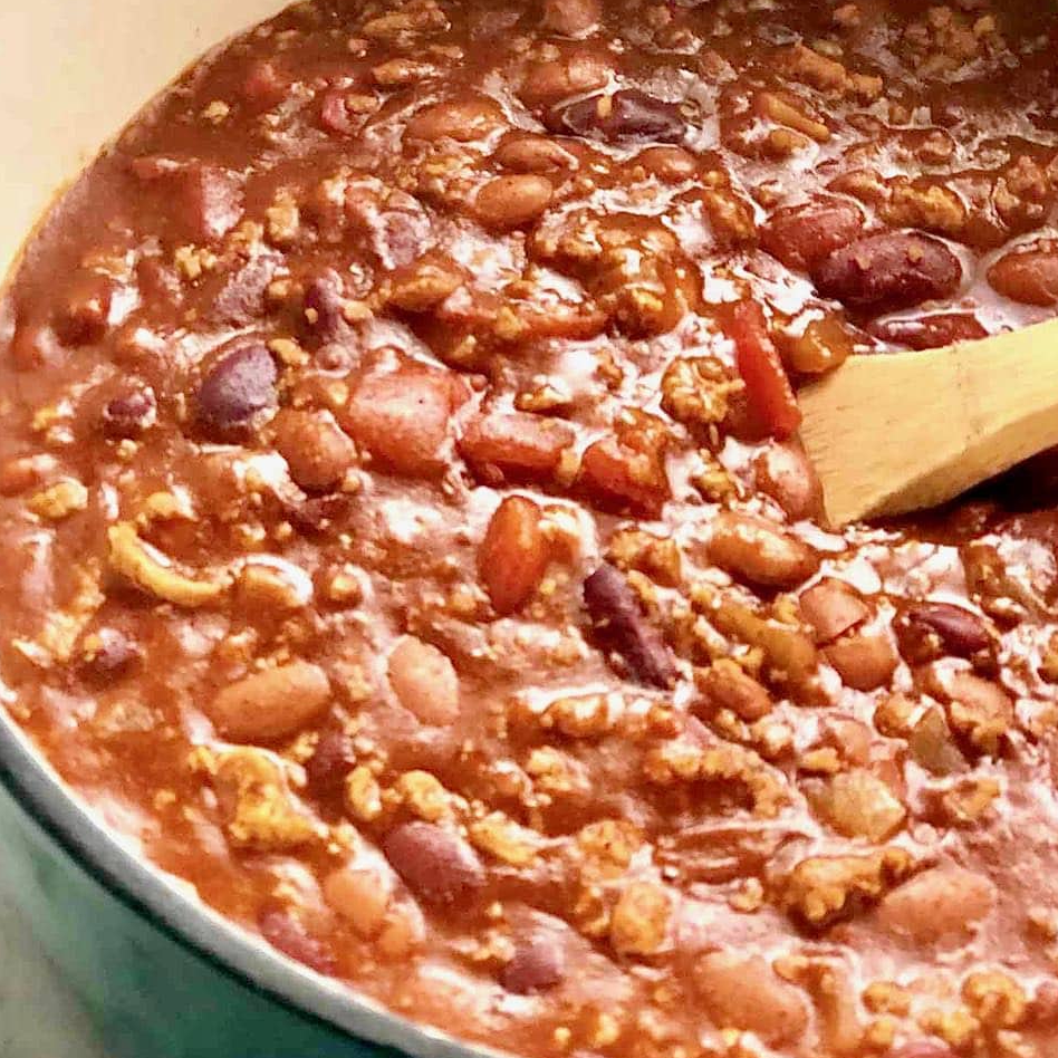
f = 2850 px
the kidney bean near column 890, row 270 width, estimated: 0.3in
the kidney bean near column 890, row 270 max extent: 0.7in
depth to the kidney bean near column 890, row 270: 13.2in
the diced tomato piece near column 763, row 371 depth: 12.9in
